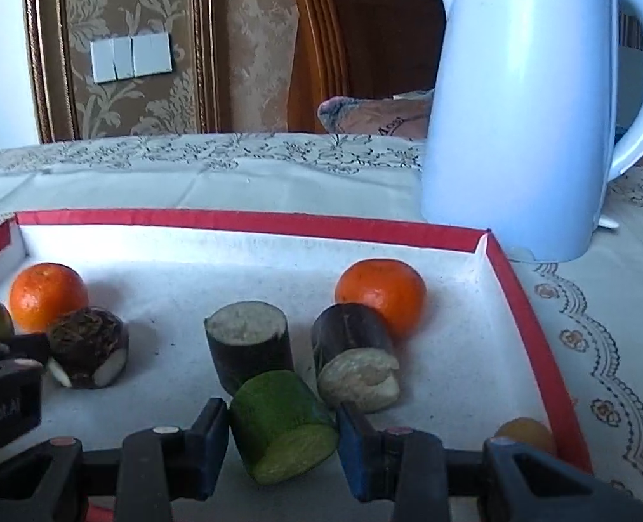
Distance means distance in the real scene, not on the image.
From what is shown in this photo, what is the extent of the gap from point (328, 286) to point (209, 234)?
78 millimetres

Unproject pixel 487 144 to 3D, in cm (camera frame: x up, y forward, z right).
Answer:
(8.2, 30.8, 11.5)

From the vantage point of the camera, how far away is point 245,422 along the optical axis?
128mm

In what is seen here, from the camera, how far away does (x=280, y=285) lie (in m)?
0.26

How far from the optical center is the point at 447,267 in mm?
271

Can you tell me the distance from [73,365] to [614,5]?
15.77 inches

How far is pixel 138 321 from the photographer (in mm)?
234

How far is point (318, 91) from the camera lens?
3.684 ft

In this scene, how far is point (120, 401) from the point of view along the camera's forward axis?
0.606 ft

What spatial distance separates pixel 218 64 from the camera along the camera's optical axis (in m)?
1.02

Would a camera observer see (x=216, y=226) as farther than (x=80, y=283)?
Yes

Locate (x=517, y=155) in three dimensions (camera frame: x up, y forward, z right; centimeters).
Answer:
(7.3, 29.9, 13.4)

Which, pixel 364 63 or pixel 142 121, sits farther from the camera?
pixel 364 63

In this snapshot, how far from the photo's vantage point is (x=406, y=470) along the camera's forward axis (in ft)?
0.26

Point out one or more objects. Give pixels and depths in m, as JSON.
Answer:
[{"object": "red tray", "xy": [520, 302], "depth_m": 0.210}]

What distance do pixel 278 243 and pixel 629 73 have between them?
3550 millimetres

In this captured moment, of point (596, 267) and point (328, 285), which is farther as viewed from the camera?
point (596, 267)

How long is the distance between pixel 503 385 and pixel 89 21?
95.5cm
